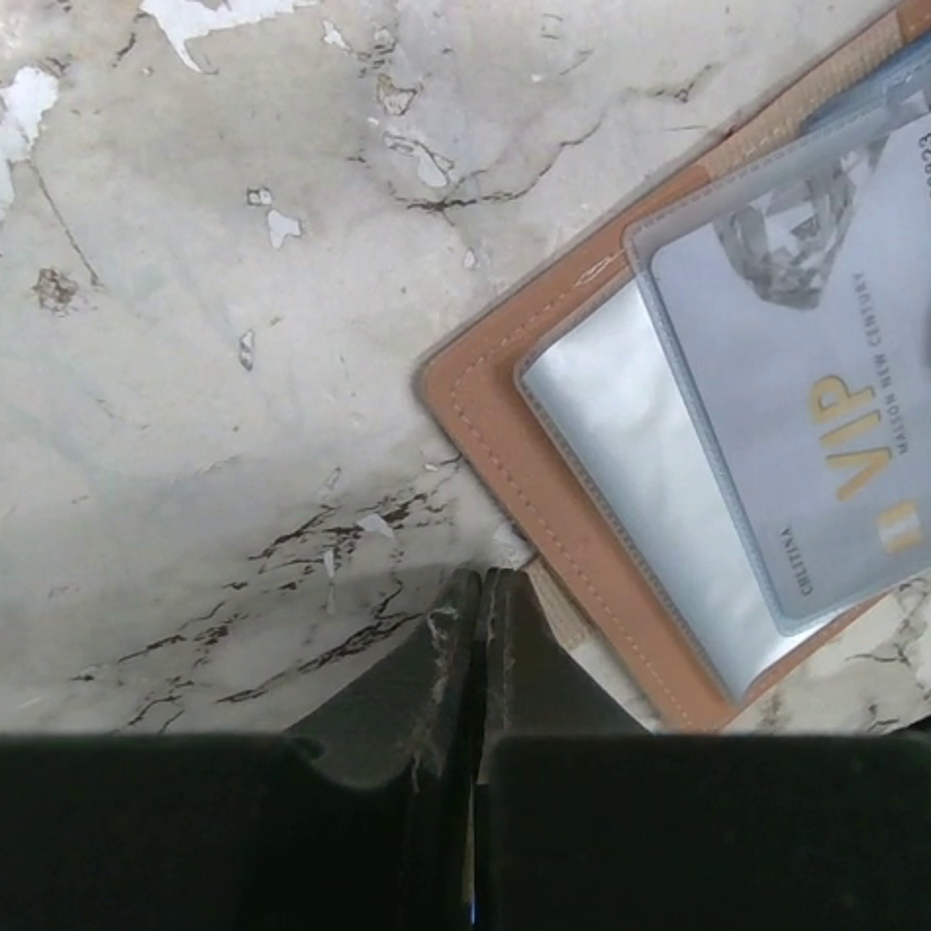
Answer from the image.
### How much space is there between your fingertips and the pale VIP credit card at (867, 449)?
About 7.7 cm.

